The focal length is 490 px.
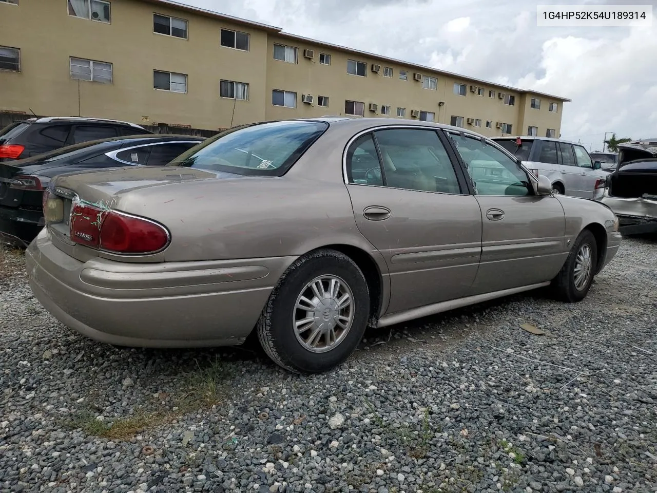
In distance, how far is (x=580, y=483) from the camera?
193 centimetres

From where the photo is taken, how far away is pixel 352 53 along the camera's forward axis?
2567cm

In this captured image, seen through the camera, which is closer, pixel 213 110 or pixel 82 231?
pixel 82 231

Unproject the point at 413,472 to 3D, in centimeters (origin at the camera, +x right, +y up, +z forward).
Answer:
(34, -91, 197)

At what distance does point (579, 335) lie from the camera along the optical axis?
357cm

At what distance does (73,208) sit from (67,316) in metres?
0.53

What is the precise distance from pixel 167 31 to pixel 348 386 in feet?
68.0

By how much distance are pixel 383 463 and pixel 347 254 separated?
115 centimetres

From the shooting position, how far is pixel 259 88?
73.7 feet

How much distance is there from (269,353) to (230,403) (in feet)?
1.04

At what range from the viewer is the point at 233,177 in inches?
99.4

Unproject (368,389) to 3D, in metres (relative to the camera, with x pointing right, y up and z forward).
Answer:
(0.21, -0.76, 2.60)

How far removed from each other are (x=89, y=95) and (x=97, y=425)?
19.2 meters

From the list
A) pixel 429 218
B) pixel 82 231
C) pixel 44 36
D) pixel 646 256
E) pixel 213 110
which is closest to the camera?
pixel 82 231

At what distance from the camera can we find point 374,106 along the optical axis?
89.4 ft

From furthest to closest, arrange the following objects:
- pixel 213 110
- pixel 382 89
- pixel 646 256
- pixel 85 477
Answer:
pixel 382 89 > pixel 213 110 > pixel 646 256 > pixel 85 477

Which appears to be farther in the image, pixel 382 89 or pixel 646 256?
pixel 382 89

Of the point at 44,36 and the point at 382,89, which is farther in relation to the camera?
the point at 382,89

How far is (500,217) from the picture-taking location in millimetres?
3547

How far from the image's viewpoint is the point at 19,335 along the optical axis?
312cm

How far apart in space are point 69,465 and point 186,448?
45 centimetres

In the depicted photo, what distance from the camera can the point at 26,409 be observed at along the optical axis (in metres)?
2.31

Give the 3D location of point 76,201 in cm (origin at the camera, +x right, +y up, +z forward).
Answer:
(-122, 22, 236)
